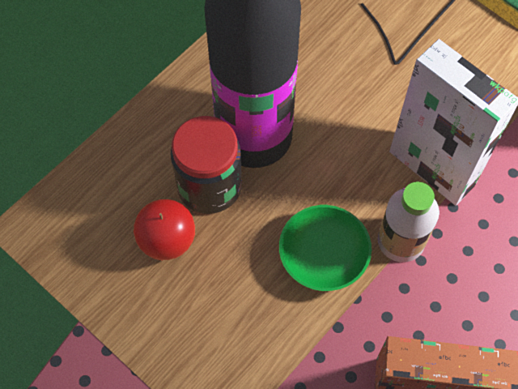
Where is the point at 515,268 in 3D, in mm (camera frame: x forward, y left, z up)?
(913, -275, -79)

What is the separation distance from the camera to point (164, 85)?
101.1 centimetres

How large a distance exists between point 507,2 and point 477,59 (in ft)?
0.253

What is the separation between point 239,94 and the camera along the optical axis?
827 mm

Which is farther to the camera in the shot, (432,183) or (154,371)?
(432,183)

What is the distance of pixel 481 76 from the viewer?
79.7cm

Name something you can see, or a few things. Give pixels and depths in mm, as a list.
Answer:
- bottle [408,222]: 839 mm
- box [450,121]: 834 mm

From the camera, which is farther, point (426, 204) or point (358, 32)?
point (358, 32)

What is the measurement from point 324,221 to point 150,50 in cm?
109.1

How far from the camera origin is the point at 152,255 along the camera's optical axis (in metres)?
0.885

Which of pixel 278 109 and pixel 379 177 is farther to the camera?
pixel 379 177

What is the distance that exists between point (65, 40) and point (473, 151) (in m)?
1.298

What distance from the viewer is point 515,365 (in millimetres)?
783

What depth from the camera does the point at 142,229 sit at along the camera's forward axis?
87.5cm

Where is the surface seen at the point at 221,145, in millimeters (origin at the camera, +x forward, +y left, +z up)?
(863, 38, 50)

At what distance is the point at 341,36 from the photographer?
41.00 inches

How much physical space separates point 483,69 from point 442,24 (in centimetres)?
7.8

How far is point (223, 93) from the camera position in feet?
2.764
